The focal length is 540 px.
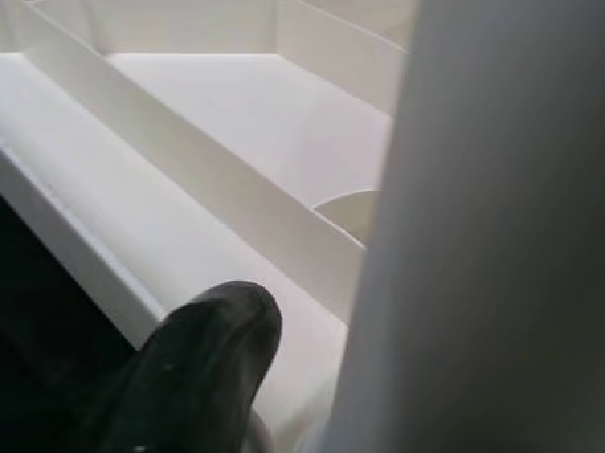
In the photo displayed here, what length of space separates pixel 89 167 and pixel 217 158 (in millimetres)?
49

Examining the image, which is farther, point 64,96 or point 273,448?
point 64,96

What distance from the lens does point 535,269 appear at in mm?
58

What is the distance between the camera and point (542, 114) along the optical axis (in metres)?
0.069

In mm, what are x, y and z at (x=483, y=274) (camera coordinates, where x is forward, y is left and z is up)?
(66, -23, -6)

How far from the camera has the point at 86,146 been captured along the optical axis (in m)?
0.185

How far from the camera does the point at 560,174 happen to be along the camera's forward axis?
0.218 ft

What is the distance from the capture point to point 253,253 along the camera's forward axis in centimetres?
14.9

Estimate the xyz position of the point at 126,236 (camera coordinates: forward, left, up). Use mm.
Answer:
(150, 47, -3)

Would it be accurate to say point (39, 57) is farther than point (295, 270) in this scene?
Yes

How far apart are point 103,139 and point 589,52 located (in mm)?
161

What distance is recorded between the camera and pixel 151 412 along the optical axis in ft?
0.202

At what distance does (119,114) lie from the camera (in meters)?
0.186

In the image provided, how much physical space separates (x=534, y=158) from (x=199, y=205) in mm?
112

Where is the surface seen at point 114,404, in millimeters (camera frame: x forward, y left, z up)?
(62, 21, -20)

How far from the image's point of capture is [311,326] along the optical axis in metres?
0.127

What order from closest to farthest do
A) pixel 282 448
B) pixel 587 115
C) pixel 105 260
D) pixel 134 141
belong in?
pixel 587 115 → pixel 282 448 → pixel 105 260 → pixel 134 141

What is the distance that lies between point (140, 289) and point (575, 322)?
0.304ft

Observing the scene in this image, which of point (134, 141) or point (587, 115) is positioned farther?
point (134, 141)

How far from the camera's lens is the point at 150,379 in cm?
6.5

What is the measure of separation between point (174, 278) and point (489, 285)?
0.093 m

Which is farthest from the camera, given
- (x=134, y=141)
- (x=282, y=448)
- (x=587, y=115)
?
(x=134, y=141)
